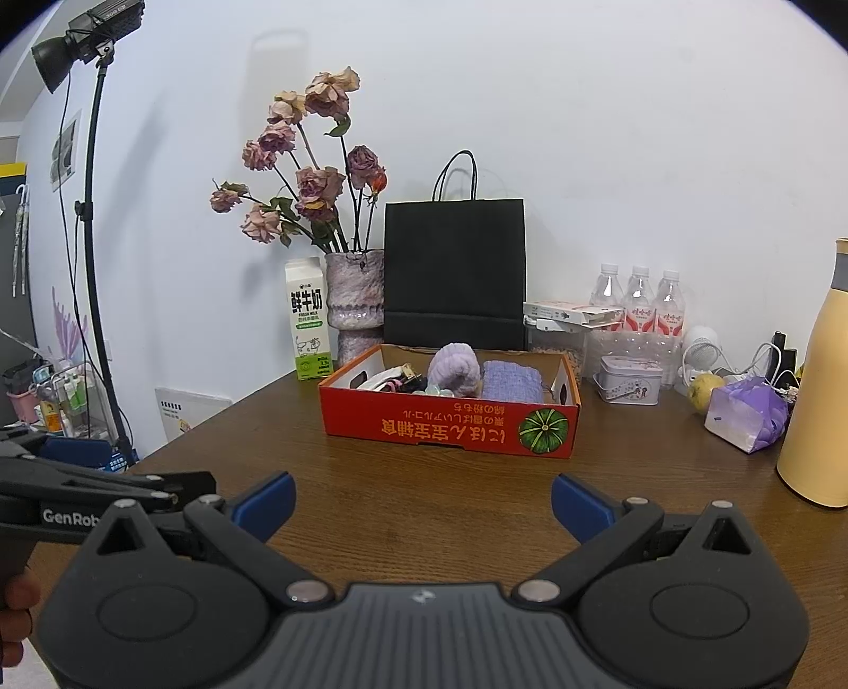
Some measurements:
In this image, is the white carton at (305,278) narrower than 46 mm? Nope
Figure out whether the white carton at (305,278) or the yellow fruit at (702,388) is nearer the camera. yellow fruit
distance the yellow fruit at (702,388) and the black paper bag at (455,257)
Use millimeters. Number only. 468
